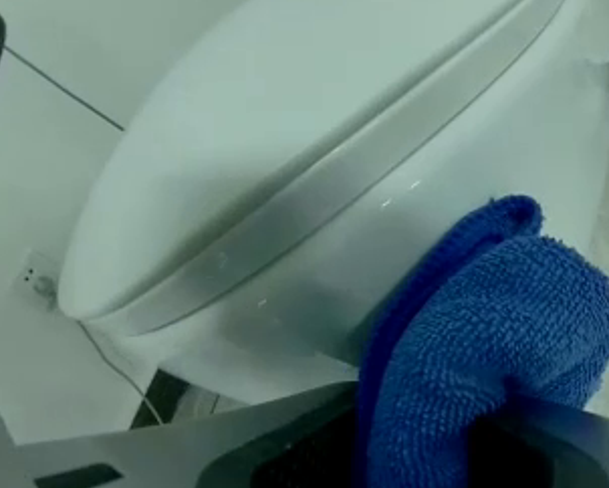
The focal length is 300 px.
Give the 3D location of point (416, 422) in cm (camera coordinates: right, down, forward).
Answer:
(2.6, 4.7, 6.8)

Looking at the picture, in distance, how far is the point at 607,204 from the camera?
0.332 m

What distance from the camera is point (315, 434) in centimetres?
7.2

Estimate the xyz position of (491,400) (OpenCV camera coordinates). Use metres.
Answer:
(0.045, 0.042, 0.064)

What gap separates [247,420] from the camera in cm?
8.0

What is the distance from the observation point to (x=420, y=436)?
6.7 centimetres

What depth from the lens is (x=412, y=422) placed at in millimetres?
69

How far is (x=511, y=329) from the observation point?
2.60 inches

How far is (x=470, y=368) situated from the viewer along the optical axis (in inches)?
2.68

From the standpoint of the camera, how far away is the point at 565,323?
0.063 metres

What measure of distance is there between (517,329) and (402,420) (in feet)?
0.129

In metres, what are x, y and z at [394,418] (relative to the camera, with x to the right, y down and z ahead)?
(0.021, 0.046, 0.071)

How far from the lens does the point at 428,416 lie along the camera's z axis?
67 mm
